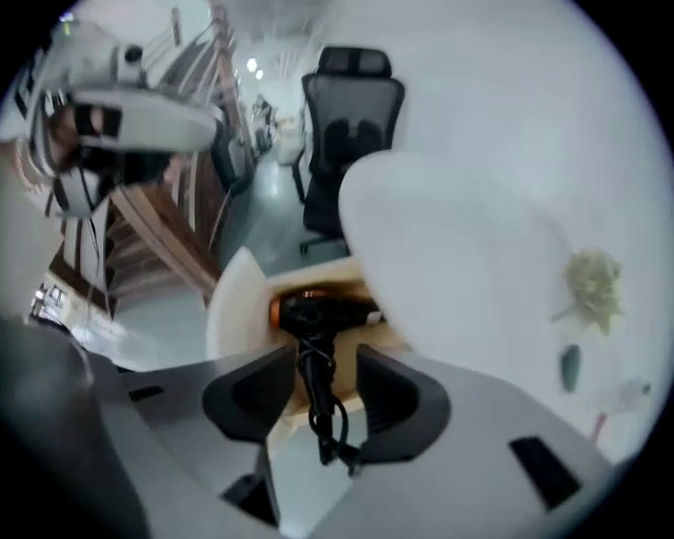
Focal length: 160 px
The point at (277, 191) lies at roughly 1.57 meters from the camera.
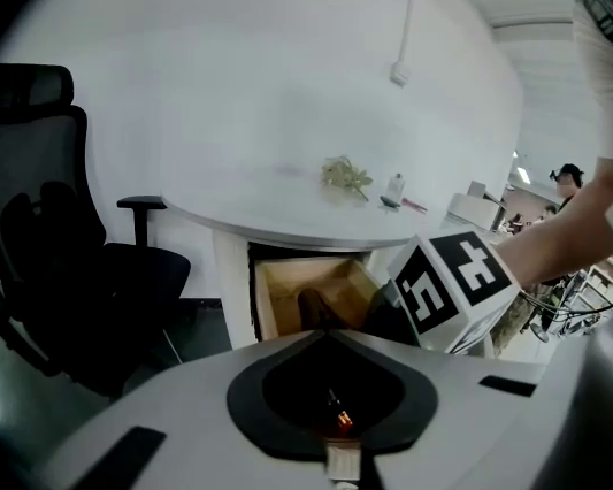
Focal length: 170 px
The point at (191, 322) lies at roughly 0.86 meters from the camera.
